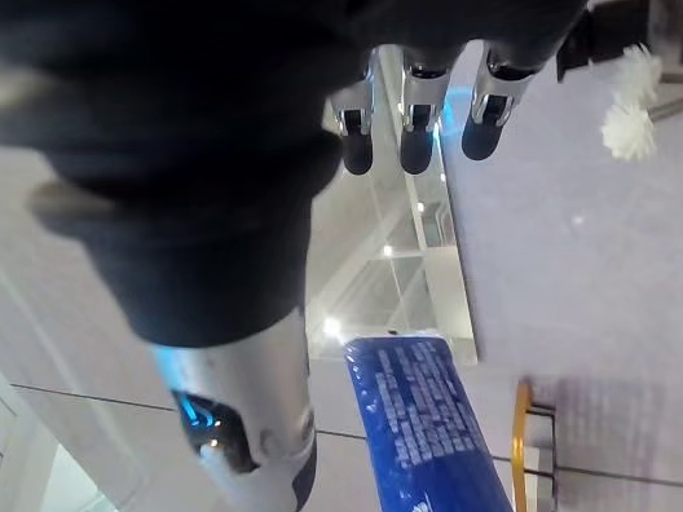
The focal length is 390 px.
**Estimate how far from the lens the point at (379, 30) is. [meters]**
Around 0.062 meters.

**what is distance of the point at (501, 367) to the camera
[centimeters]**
The depth is 55.1 centimeters.

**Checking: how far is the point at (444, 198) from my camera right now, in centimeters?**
46.0 centimeters, roughly.

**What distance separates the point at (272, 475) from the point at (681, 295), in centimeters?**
~51.1 centimeters

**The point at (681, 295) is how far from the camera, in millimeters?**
I'd say 413 millimeters.

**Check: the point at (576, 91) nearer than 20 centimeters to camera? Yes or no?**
No

